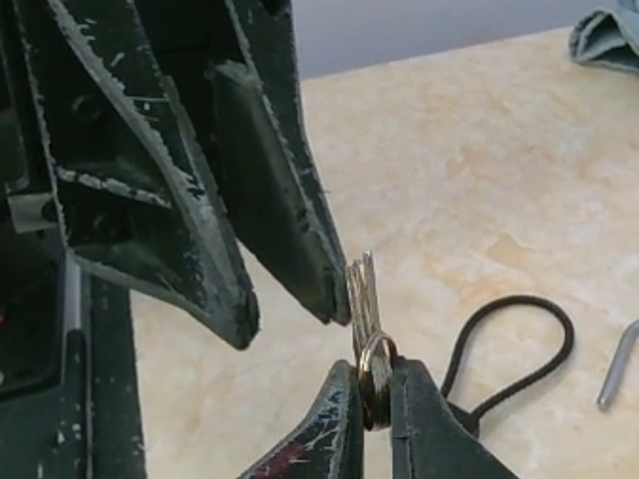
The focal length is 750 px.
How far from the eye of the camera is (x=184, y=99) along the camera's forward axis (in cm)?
19.9

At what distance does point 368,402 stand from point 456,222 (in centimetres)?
40.4

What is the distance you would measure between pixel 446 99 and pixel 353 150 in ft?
0.371

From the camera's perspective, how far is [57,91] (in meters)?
0.189

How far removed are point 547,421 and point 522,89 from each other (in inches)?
15.01

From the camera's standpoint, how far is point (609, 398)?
14.47 inches

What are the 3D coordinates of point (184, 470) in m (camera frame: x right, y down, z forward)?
(-0.067, 0.116, 0.377)

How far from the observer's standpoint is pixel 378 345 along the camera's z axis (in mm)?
138

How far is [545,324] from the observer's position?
0.422 m

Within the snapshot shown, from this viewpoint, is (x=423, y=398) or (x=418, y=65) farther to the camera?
(x=418, y=65)

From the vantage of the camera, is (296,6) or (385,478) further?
(296,6)

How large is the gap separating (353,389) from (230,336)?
0.124 ft

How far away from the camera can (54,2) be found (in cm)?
16.8

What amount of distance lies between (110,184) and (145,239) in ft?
0.051

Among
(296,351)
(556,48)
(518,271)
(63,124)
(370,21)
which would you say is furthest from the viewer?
(370,21)

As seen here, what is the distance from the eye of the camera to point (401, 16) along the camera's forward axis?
78.9 centimetres

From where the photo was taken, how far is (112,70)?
16.5 cm

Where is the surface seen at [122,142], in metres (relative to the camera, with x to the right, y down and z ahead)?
(-0.048, -0.024, 0.193)

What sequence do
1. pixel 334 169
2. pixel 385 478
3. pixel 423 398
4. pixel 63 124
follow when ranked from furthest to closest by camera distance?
pixel 334 169
pixel 63 124
pixel 423 398
pixel 385 478

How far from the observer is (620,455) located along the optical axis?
342 mm

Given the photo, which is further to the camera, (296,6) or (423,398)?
(296,6)

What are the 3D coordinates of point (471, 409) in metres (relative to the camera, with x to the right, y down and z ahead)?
(0.079, 0.089, 0.379)

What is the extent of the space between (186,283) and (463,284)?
1.030 ft
